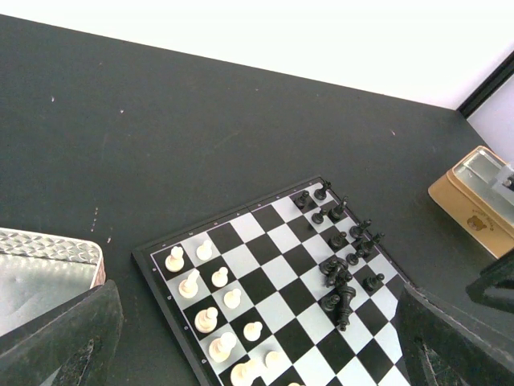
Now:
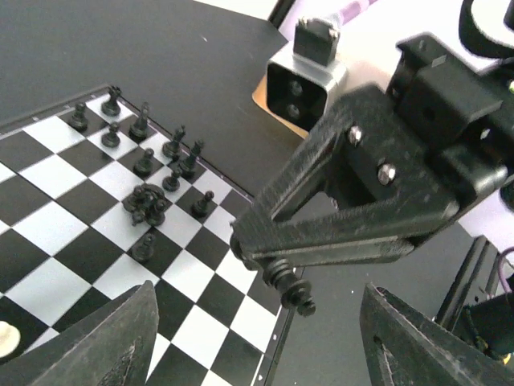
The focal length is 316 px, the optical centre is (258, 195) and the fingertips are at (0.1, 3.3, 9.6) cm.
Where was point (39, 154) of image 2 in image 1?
[277, 222]
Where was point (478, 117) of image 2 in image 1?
out of view
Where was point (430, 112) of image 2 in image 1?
out of view
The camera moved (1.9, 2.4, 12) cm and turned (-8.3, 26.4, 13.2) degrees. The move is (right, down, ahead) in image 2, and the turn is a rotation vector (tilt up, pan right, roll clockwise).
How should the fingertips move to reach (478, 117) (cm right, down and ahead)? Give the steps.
Match in image 1: out of view, so can't triangulate
Depth by eye ≈ 10.3 cm
Right of the camera = (x - centre x) × depth / focal length = (478 - 258) × 10.3 / 316 = 7.2 cm
Down from the camera = (y - centre y) × depth / focal length = (117 - 195) × 10.3 / 316 = -2.5 cm
Offset = (right, down, depth) - fingertips = (7.2, -2.5, 10.3) - (0.1, 3.3, 9.6) = (7.1, -5.8, 0.7) cm
Between the fingers? no
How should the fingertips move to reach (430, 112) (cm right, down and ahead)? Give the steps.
Match in image 1: out of view, so can't triangulate
Depth by eye ≈ 11.5 cm
Right of the camera = (x - centre x) × depth / focal length = (430 - 258) × 11.5 / 316 = 6.3 cm
Down from the camera = (y - centre y) × depth / focal length = (112 - 195) × 11.5 / 316 = -3.0 cm
Offset = (right, down, depth) - fingertips = (6.3, -3.0, 11.5) - (0.1, 3.3, 9.6) = (6.2, -6.3, 1.9) cm
Between the fingers? no
